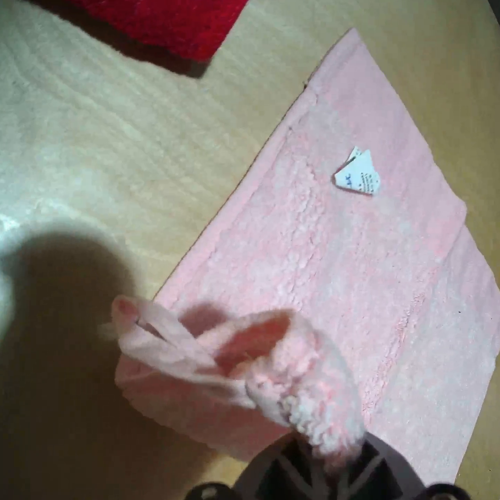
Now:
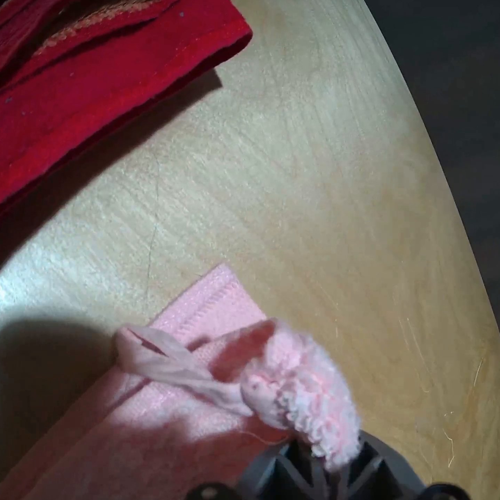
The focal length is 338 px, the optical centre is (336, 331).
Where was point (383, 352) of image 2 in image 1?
[457, 116]
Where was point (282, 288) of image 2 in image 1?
[390, 48]
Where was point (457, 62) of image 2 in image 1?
out of view
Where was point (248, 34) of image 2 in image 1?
out of view
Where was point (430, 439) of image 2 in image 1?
[492, 203]
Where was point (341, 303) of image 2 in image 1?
[427, 68]
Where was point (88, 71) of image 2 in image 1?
out of view
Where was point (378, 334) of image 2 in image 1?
[453, 100]
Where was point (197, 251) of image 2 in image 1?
[339, 13]
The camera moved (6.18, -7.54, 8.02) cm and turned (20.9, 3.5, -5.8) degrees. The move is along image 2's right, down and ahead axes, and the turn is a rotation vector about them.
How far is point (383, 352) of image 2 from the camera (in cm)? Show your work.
Match in image 1: (457, 116)
Lens distortion: too large to triangulate
Depth by eye ≈ 22.6 cm
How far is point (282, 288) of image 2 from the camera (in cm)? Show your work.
Match in image 1: (390, 48)
Lens distortion: too large to triangulate
Depth by eye ≈ 16.7 cm
